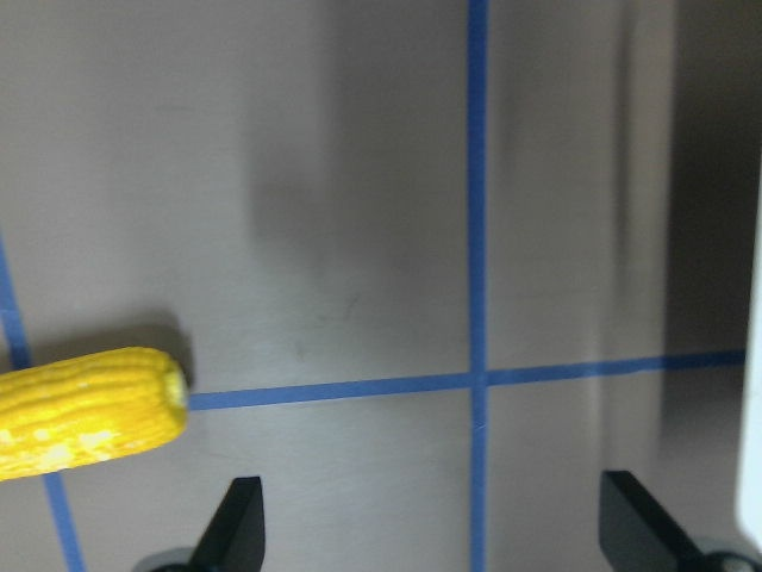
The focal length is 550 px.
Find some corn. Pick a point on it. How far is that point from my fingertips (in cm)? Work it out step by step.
Where the fingertips would meet: pixel (427, 486), depth ≈ 16.0 cm
Corn: pixel (104, 405), depth ≈ 25.9 cm
Ahead = object depth − fingertip depth = 25.9 − 16.0 = 9.9 cm
Right of the fingertips ≈ -14.4 cm
Down from the fingertips ≈ -0.2 cm
Distance = √(ahead² + right² + down²) = √(9.9² + (-14.4)² + (-0.2)²) = 17.5 cm
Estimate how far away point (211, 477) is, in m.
0.312
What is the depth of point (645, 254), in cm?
30.9
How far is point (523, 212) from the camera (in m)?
0.294
